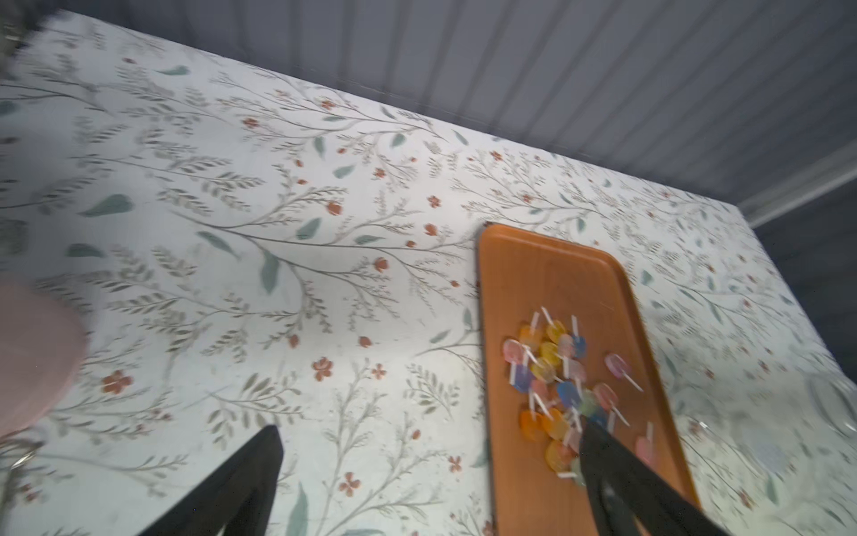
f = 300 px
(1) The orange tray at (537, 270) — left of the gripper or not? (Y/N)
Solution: N
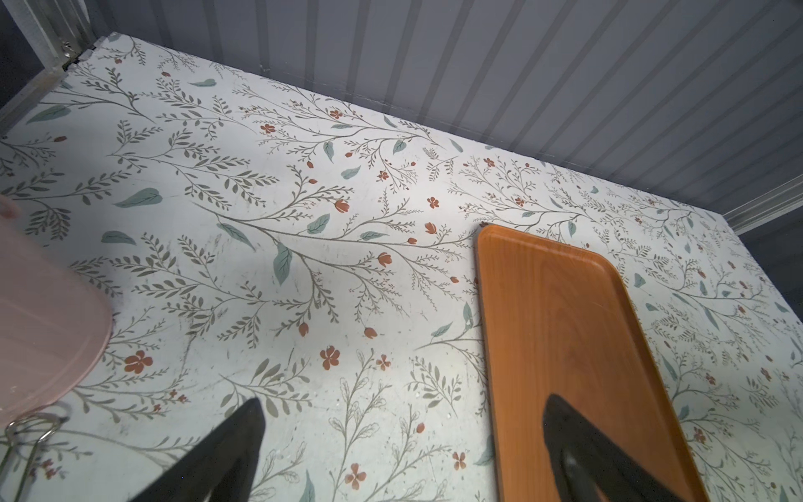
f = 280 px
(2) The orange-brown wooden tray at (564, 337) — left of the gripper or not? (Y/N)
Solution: N
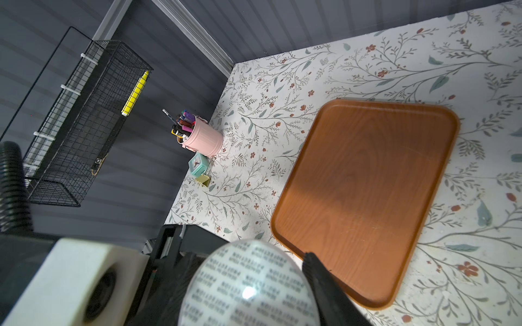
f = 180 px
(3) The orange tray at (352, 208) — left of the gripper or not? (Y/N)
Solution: N
